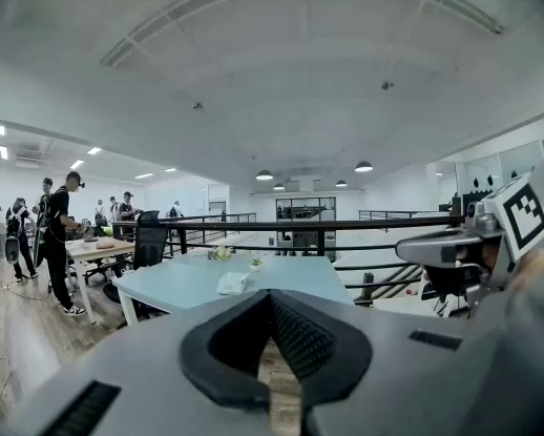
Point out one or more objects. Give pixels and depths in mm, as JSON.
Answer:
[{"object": "pack", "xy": [233, 282], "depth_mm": 698}]

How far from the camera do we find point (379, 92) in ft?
7.506

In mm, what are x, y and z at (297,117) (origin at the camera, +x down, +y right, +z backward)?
(-2434, 640, -3401)

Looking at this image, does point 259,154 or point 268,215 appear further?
point 268,215

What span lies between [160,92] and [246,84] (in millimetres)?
1687

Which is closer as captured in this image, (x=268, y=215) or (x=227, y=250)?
(x=227, y=250)

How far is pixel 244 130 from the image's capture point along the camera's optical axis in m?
3.955

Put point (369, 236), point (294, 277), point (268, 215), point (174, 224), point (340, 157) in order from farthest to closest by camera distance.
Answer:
1. point (268, 215)
2. point (369, 236)
3. point (340, 157)
4. point (174, 224)
5. point (294, 277)

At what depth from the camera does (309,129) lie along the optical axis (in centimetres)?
391.0

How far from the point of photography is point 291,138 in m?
4.346

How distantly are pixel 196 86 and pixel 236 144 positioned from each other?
2.421 meters

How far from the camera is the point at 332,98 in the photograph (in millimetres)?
2700

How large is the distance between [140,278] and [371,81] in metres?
4.051

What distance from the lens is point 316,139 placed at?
171.74 inches

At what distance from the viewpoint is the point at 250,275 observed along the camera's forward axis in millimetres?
858

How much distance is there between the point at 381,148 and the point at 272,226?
5.243 m

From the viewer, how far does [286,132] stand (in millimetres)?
4081

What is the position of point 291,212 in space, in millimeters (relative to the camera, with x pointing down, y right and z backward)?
(-240, 907, -7342)
